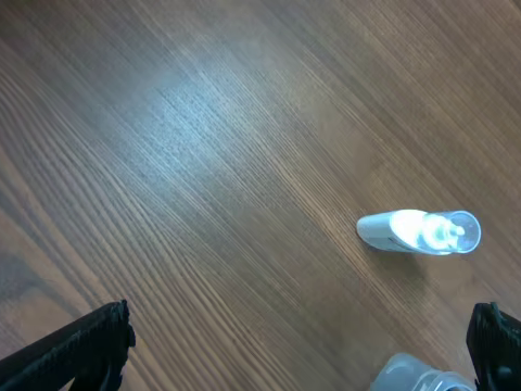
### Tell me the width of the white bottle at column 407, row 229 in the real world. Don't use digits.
thirty-three millimetres

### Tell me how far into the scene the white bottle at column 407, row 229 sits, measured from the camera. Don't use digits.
two hundred eighty-three millimetres

